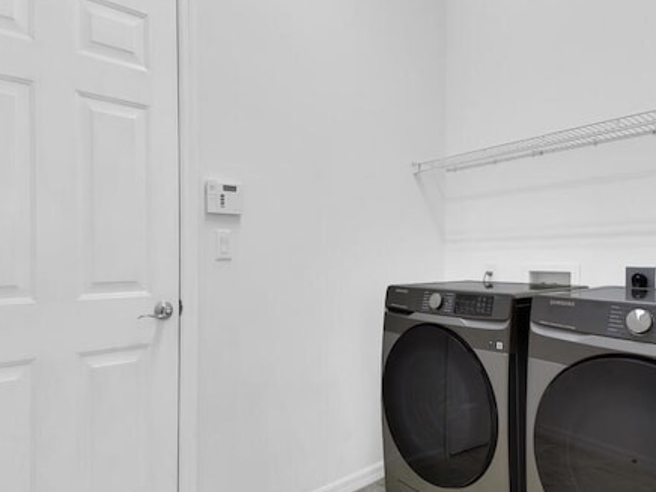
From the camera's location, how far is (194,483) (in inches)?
62.8

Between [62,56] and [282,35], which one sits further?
[282,35]

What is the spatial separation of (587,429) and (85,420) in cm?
150

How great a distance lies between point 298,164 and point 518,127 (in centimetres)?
113

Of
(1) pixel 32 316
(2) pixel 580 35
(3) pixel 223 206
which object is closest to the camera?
(1) pixel 32 316

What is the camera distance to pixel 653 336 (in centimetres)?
111

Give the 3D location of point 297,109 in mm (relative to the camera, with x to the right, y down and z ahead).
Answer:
(-126, -569, 1897)

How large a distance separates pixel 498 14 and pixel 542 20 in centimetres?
26

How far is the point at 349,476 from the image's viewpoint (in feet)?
6.79

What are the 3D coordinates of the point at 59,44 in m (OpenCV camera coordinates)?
(-0.79, -0.59, 1.37)

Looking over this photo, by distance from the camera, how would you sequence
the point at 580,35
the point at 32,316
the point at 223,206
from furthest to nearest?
the point at 580,35 > the point at 223,206 > the point at 32,316

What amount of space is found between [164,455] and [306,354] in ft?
2.14

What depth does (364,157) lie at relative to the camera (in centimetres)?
215

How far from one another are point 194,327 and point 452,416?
3.24 ft

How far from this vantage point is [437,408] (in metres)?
1.69

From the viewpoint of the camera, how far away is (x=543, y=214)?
2088 mm

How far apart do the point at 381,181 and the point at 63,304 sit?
4.72 ft

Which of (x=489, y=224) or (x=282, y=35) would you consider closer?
(x=282, y=35)

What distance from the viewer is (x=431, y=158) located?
2453mm

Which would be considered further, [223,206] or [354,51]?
[354,51]

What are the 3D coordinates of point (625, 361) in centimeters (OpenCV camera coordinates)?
(78, 31, 116)

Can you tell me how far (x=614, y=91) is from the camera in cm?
186

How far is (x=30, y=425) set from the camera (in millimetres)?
1320
